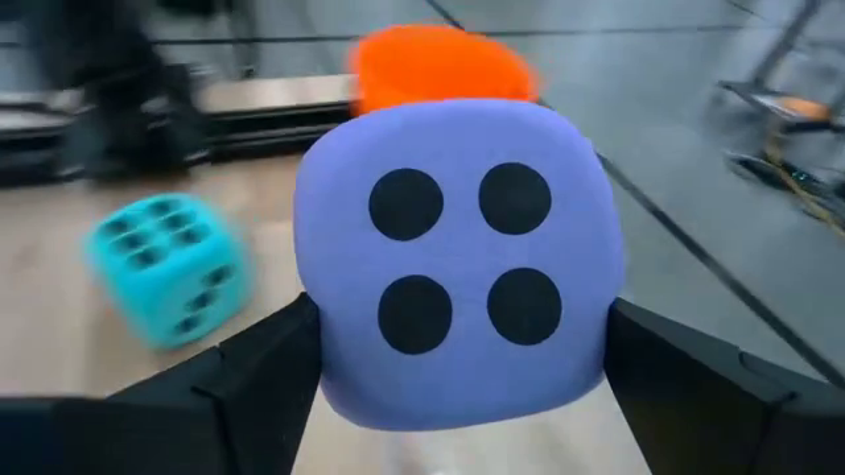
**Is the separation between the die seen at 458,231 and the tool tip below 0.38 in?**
no

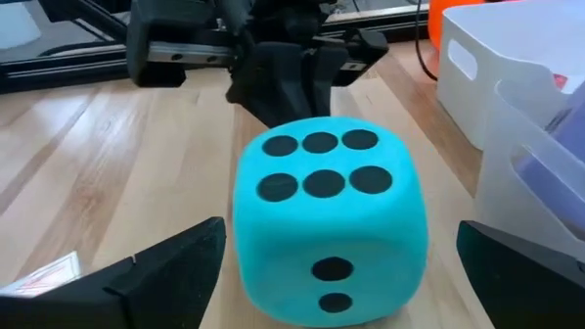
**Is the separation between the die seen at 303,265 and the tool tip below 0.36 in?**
no

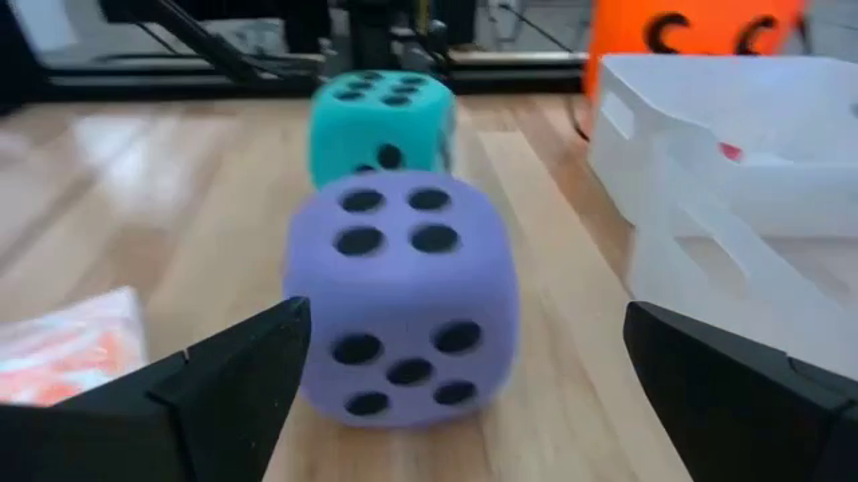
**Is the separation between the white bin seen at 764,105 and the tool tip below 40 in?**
yes

